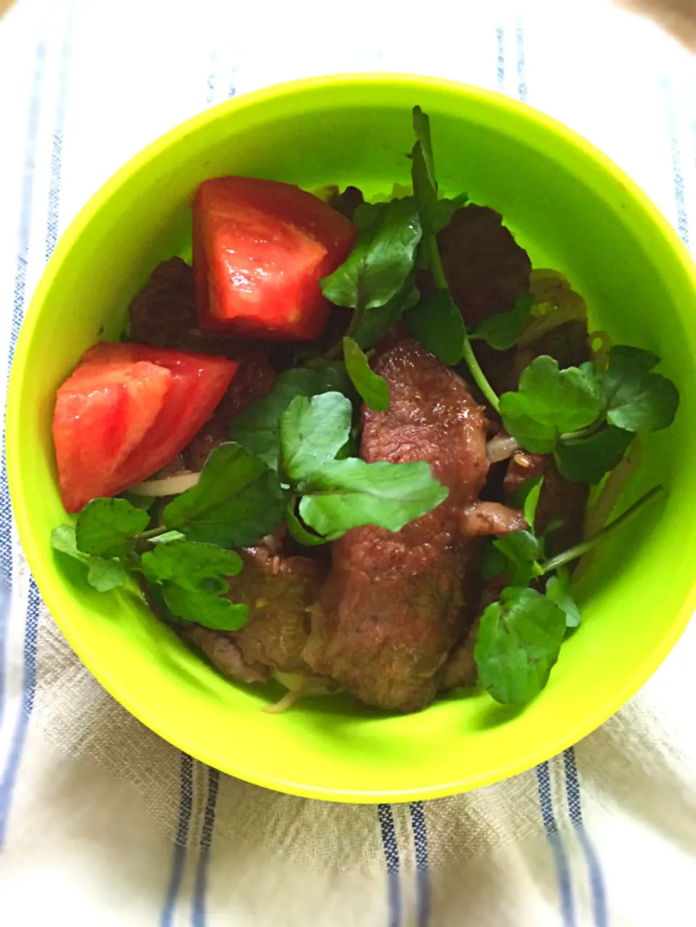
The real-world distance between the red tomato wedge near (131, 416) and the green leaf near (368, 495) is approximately 0.06 metres.
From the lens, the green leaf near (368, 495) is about 0.30 metres away.
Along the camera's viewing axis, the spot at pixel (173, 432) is 0.33 metres out.
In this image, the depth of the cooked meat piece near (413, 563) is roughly 0.33 metres.
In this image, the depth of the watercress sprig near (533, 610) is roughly 0.31 metres.
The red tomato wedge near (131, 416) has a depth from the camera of 0.32 metres.
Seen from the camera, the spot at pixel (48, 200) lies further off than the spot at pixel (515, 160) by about 0.06 metres.
